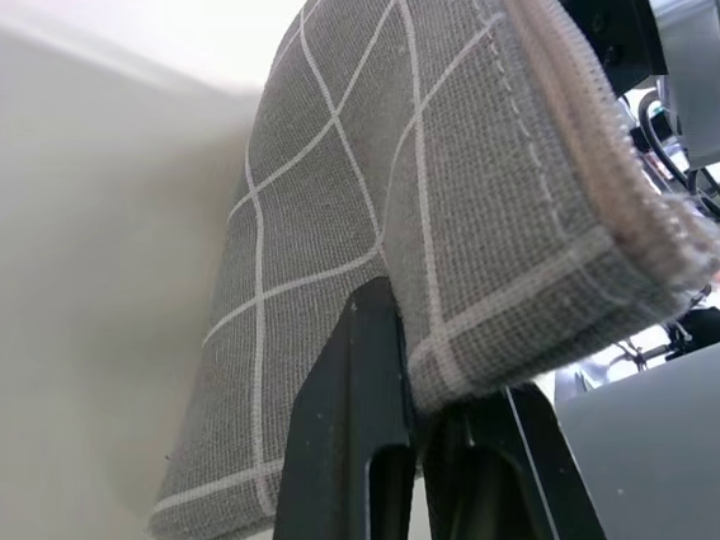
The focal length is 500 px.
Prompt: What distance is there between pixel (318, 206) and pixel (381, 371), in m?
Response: 0.075 m.

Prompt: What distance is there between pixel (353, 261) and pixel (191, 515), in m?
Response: 0.061 m.

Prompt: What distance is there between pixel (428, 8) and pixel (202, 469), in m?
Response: 0.100 m.

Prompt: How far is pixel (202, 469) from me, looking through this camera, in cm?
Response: 10.1 cm.

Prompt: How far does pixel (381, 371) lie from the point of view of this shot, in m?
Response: 0.062 m.

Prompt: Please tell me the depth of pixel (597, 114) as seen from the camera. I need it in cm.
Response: 5.8 cm.

